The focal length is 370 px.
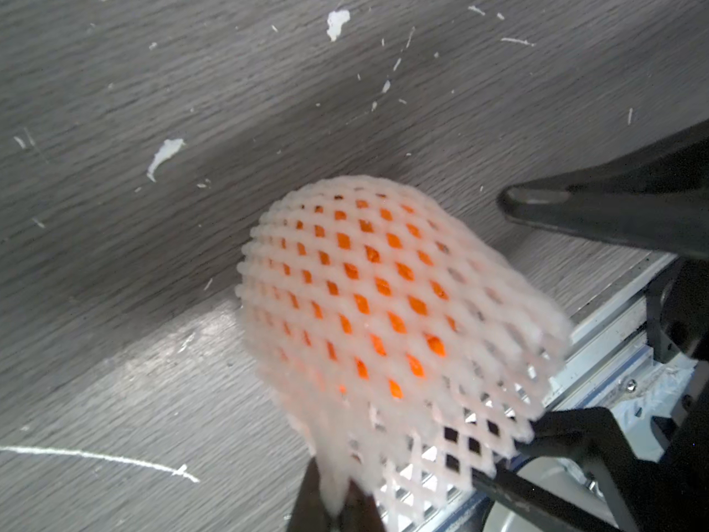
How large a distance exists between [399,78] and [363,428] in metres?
0.125

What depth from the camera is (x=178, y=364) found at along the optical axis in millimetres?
134

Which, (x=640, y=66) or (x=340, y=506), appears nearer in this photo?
(x=340, y=506)

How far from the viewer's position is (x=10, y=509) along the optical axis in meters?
0.119

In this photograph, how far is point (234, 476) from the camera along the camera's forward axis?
15.8cm

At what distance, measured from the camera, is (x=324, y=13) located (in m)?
0.130

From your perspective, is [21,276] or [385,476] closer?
[385,476]

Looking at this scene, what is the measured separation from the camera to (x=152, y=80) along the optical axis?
11.0 centimetres

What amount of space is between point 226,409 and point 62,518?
2.62 inches

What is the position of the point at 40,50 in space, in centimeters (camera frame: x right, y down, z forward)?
(-8.6, -5.5, 9.6)

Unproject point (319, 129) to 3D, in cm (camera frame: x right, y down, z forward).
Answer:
(-1.3, -4.8, 13.9)

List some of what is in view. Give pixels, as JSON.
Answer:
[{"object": "net", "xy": [361, 294]}]

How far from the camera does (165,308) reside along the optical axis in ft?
0.418

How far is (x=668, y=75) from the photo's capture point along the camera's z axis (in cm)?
22.9

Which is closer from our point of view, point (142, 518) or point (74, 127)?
point (74, 127)

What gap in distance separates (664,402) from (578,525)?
283 mm

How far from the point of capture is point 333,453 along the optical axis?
0.077m

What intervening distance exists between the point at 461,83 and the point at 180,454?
185 mm
